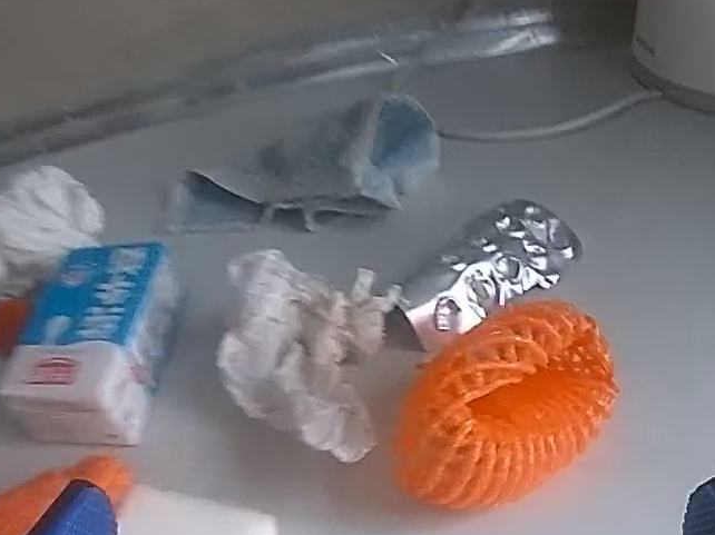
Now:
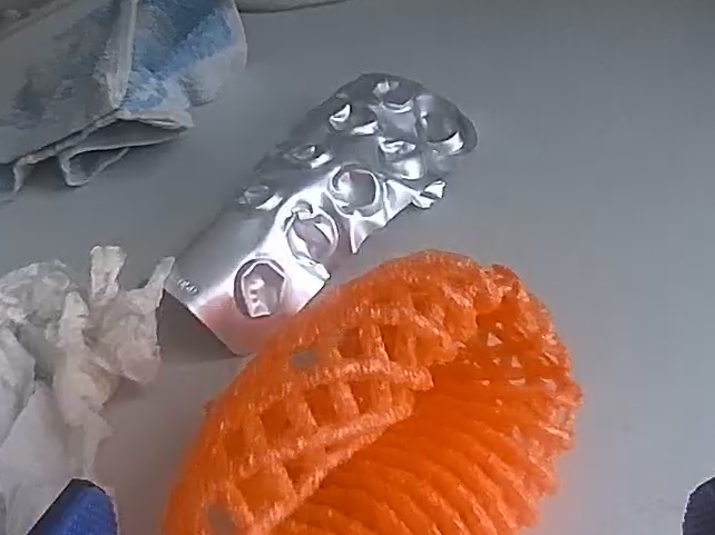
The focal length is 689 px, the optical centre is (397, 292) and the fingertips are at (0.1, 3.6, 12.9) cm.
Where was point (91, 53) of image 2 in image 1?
[335, 144]
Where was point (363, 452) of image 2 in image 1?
[505, 392]
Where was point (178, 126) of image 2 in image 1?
[392, 206]
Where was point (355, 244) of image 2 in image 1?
[503, 300]
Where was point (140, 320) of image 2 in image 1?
[379, 316]
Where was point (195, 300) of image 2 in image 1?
[411, 312]
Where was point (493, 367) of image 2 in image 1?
[574, 372]
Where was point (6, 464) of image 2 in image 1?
[283, 381]
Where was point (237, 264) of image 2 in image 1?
[436, 297]
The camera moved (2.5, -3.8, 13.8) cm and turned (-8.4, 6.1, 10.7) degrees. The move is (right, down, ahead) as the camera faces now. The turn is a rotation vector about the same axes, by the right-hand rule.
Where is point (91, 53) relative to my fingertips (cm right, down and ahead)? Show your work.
In image 1: (335, 144)
Lens distortion: too large to triangulate
Estimated depth ≈ 25.9 cm
Right of the camera ≈ -13.0 cm
Down from the camera ≈ -10.1 cm
From the fingertips = (right, down, depth) - fingertips = (-13.0, -10.1, 25.9) - (0.1, 3.6, 12.9) = (-13.1, -13.7, 13.0) cm
Would closing now pinch that exact spot? no
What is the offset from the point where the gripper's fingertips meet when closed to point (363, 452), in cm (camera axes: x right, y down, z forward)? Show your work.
In image 1: (505, 392)
Lens distortion: small
Without the rotation = (505, 392) rotated by (8.4, -6.1, -10.7) degrees = (437, 276)
Parallax in y = 276 - 452 = -176 px
Pixels from centre = 276 - 292 = -16 px
Depth = (focal length × move down - pixels from centre × move ahead) / parallax = (689 × (-3.8) - (-16) × 13.8) / (-176) = (-2618.2 - (-220.8)) / (-176) = -2397.4 / (-176) = 13.6 cm
Right of the camera = (x - centre x) × depth / focal length = (363 - 397) × 13.6 / 689 = -0.7 cm
Down from the camera = (y - centre y) × depth / focal length = (452 - 292) × 13.6 / 689 = 3.2 cm
From the fingertips = (right, down, depth) - fingertips = (-0.7, 3.2, 13.6) - (0.1, 3.6, 12.9) = (-0.8, -0.4, 0.7) cm
Would closing now pinch that exact spot? maybe
